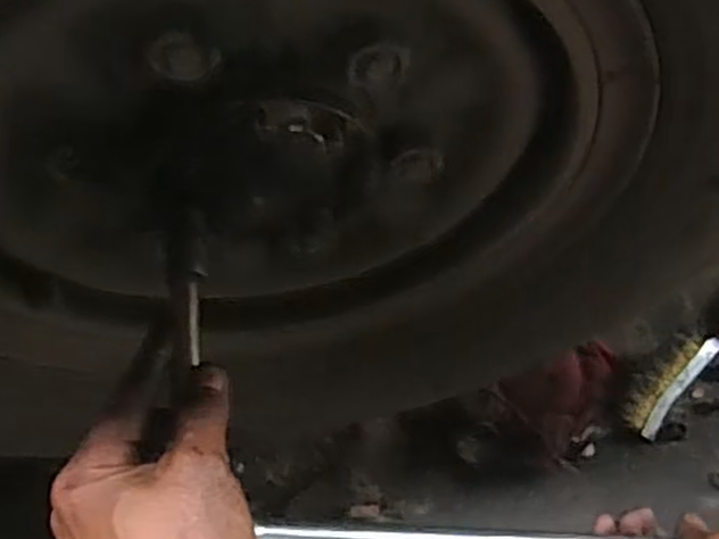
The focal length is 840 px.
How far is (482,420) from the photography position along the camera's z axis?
0.780m

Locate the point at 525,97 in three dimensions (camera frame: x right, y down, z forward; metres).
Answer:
(0.091, -0.094, 0.453)

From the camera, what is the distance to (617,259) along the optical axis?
554mm

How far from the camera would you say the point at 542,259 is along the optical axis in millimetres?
568

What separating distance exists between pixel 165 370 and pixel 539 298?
30.9 cm

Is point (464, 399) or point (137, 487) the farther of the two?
point (464, 399)

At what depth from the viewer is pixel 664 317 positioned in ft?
2.752

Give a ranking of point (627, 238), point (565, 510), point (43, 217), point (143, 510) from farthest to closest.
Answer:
1. point (565, 510)
2. point (627, 238)
3. point (43, 217)
4. point (143, 510)

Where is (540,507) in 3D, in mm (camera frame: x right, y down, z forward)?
(166, 218, 758)

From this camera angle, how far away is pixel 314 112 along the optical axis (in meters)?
0.422

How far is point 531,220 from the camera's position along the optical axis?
1.754 feet

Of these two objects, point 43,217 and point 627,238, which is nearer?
point 43,217

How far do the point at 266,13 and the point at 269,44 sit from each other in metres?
0.026

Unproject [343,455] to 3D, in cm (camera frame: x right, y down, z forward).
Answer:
(-1.5, 17.5, 79.0)

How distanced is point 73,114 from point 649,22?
0.898 ft

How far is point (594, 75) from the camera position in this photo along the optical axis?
0.417 meters

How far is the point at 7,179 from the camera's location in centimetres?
43.0

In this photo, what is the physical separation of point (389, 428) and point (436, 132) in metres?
0.383

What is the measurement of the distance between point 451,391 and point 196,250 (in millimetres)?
336

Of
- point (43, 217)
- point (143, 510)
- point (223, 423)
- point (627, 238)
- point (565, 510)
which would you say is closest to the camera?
point (143, 510)

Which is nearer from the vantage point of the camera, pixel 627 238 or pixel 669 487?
pixel 627 238

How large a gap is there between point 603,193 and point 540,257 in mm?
80

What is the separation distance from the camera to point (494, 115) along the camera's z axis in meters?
0.471
